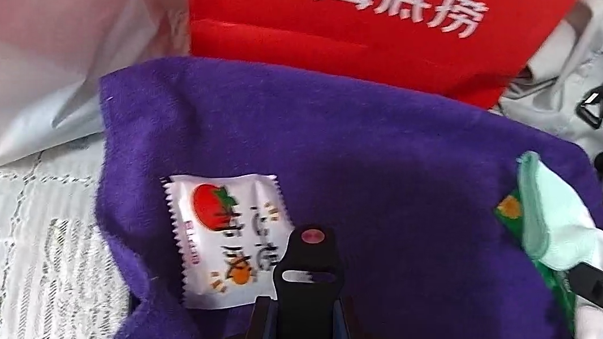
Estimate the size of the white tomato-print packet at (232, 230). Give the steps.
True span ~ 6.0 cm
Opposite edges: (222, 178), (246, 304)
Span in pixels = sqrt((246 - 222)**2 + (304 - 178)**2) = 128 px
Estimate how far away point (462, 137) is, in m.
0.215
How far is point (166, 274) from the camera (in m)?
0.124
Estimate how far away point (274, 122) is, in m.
0.184
